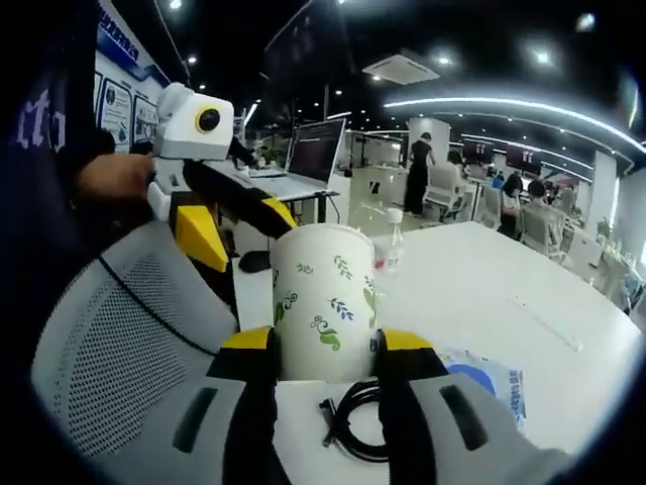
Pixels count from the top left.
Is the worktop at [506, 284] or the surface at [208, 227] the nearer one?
The surface at [208, 227] is in front.
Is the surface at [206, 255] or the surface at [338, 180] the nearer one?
The surface at [206, 255] is in front.
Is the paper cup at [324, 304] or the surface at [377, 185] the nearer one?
The paper cup at [324, 304] is in front.
